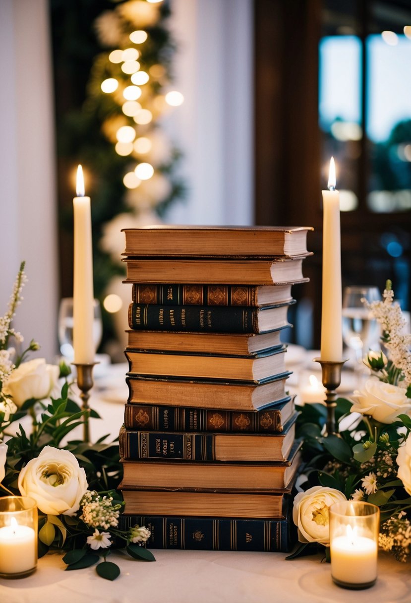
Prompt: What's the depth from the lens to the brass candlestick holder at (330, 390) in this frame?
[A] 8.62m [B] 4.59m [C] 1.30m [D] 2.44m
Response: [C] 1.30m

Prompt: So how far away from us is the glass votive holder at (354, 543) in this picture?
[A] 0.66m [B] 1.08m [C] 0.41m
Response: [B] 1.08m

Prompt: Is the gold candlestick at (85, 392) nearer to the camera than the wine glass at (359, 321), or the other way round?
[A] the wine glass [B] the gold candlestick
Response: [B] the gold candlestick

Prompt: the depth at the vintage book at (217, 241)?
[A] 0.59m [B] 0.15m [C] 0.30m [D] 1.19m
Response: [D] 1.19m

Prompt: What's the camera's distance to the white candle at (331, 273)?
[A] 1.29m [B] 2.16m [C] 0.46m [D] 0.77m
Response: [A] 1.29m

